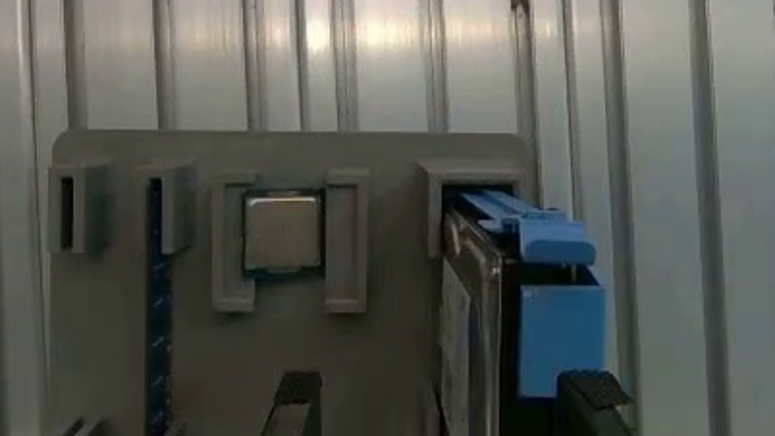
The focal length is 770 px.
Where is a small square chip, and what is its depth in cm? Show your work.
Position in the image: (282, 230)
Opposite edges: (283, 193), (283, 272)
Span in pixels = 272 - 193 = 79 px
Actual span: about 3.3 cm
Distance = focal length * actual span / span in pixels = 770 * 3.3 / 79 = 32.2 cm
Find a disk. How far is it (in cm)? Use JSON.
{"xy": [548, 311], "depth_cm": 18.1}
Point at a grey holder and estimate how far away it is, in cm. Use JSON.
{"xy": [128, 253], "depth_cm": 32.6}
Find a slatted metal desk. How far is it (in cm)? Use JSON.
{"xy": [745, 215], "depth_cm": 34.3}
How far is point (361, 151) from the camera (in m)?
0.331
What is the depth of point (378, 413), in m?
0.327
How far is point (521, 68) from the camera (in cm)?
34.9
